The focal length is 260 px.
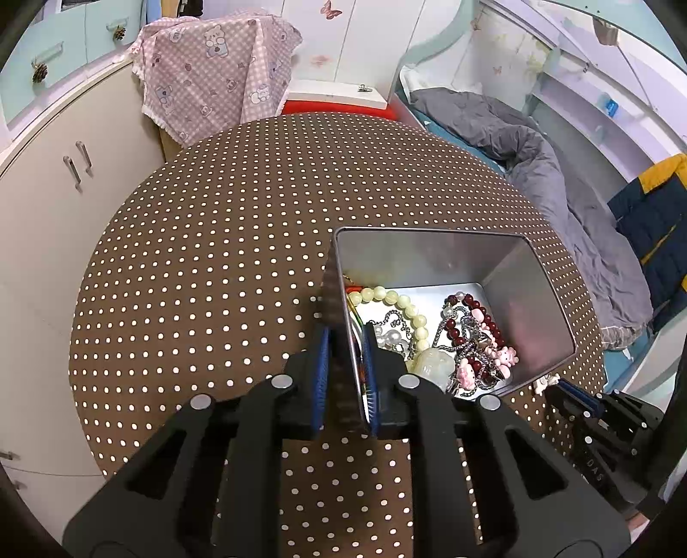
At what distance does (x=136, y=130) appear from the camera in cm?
63.5

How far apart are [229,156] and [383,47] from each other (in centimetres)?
154.7

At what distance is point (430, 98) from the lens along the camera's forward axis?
3.798 ft

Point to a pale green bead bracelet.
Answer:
(404, 305)

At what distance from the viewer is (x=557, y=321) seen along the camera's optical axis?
128mm

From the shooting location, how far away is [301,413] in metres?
0.068

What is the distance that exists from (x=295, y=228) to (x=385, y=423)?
168 millimetres

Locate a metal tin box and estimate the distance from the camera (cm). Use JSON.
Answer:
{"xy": [533, 292], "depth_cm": 15.1}

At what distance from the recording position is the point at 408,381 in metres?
0.077

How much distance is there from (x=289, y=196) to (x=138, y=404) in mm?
202

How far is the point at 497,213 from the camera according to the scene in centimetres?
28.3

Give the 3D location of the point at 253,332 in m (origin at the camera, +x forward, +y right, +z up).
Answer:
(0.153, -0.056, -0.041)

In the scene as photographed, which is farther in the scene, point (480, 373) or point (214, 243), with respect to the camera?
point (214, 243)

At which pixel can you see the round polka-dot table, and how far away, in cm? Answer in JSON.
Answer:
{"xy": [215, 266], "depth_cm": 17.2}

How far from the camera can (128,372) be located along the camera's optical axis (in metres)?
0.115

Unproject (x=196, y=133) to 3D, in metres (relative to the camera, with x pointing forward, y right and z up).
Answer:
(0.804, -0.566, 0.504)

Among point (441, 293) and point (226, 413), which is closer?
point (226, 413)

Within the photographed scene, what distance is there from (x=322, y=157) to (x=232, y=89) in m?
0.753

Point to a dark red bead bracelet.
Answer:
(477,304)

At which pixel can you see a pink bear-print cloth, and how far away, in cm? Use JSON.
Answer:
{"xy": [215, 73], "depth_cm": 64.8}

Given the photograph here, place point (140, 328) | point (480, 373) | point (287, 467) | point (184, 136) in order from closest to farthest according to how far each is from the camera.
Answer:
point (287, 467), point (140, 328), point (480, 373), point (184, 136)

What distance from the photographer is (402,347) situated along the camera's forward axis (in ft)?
0.534
